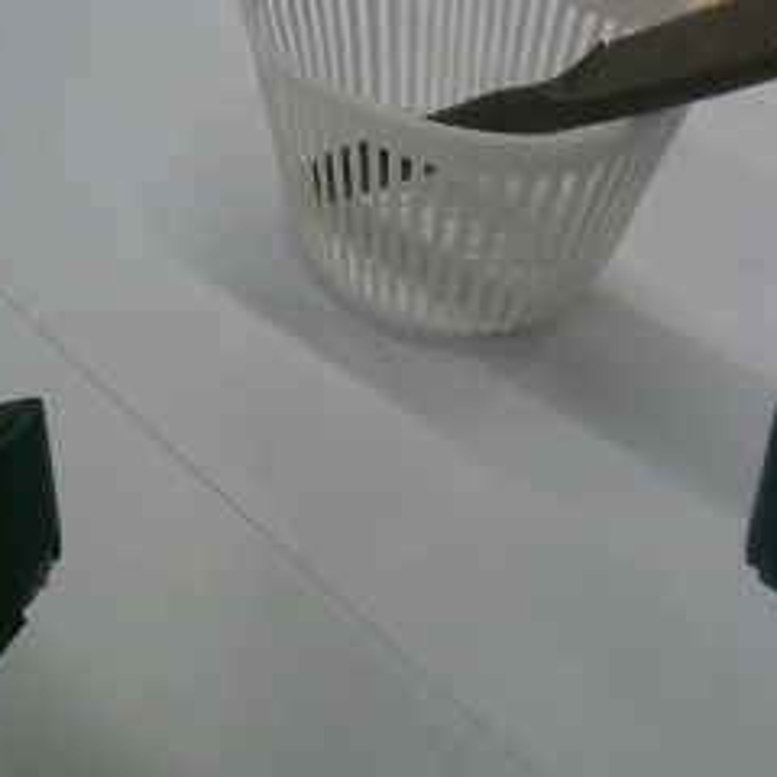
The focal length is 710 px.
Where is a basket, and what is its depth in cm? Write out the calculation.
Location: (464, 244)
Endpoints: (280, 166), (655, 166)
Size in the image = 655 − 280 = 375 px
Real size ≈ 11.5 cm
Distance = focal length × real size / size in the image = 710 × 11.5 / 375 = 21.8 cm
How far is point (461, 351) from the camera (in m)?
0.251
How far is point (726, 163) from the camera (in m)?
0.289
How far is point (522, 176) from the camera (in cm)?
17.8
